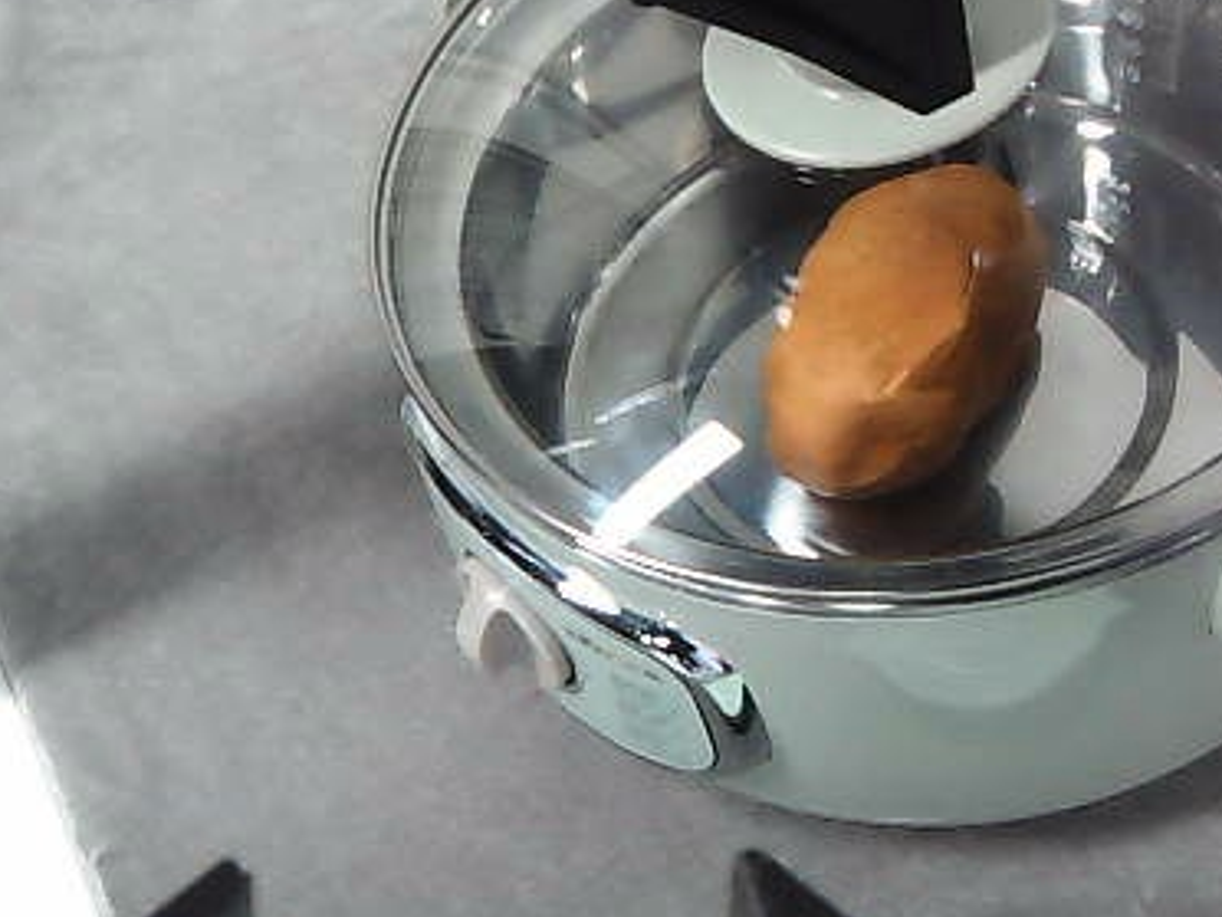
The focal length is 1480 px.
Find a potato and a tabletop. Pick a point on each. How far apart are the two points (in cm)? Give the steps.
Potato: at (911, 327), depth: about 35.0 cm
Tabletop: at (159, 198), depth: about 60.3 cm
Difference across the image: about 24.9 cm
Depth difference = 60.3 - 35.0 = 25.3 cm
Total distance = sqrt(difference across the image^2 + depth difference^2) = sqrt(24.9^2 + 25.3^2) = 35.5 cm
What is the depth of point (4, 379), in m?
0.575
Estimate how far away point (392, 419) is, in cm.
51.3
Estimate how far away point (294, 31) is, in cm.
63.2
